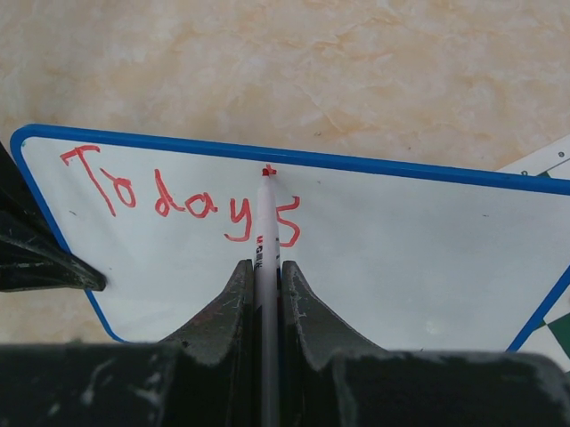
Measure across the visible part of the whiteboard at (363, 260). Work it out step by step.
Actual size ~ 30.2 cm
Edges: (54, 230), (569, 281)
Apparent size = sqrt((569 - 54)**2 + (281 - 230)**2) = 518 px
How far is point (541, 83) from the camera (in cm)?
35.7
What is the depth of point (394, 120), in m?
0.37
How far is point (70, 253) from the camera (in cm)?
26.3
